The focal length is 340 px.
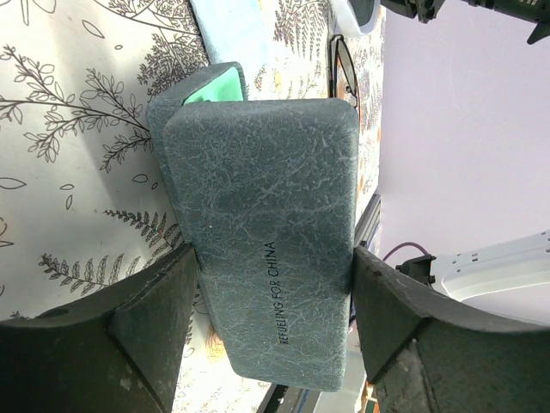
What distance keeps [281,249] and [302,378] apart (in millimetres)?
86

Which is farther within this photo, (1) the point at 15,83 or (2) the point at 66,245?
(2) the point at 66,245

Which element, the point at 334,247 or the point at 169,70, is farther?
the point at 169,70

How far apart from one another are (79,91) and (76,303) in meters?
0.078

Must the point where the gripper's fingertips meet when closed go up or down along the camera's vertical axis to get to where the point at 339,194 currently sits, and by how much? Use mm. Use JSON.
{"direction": "up", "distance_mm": 24}

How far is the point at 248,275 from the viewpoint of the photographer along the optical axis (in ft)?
0.468

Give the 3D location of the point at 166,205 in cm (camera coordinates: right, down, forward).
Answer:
(-5.5, -0.2, 16.6)

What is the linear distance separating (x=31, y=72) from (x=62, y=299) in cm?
7.9

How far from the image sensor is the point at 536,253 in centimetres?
42.3

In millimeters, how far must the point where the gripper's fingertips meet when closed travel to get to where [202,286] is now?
40

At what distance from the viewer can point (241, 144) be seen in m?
0.110

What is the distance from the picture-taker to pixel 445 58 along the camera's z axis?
2.197ft

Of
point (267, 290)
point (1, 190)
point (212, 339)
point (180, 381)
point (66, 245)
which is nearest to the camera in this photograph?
point (1, 190)

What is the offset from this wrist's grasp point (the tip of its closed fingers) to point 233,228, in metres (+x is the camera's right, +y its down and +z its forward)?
(-0.015, -0.012, -0.019)

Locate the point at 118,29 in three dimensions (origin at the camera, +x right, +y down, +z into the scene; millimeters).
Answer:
(-62, -71, 131)

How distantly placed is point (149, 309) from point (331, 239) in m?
0.066

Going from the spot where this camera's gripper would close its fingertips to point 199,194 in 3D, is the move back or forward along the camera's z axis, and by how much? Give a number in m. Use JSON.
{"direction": "back", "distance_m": 0.025}

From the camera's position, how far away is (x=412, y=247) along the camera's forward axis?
86.8 centimetres

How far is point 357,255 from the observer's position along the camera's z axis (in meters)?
0.135

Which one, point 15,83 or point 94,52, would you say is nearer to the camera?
point 15,83

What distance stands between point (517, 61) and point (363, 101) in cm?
34.1

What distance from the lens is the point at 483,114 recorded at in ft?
2.246

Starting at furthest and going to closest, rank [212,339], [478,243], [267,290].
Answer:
1. [478,243]
2. [212,339]
3. [267,290]

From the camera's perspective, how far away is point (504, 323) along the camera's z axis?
0.218 ft

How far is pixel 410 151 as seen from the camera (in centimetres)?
77.0

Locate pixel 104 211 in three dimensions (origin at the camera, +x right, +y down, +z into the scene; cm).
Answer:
(-6.9, 0.1, 13.5)
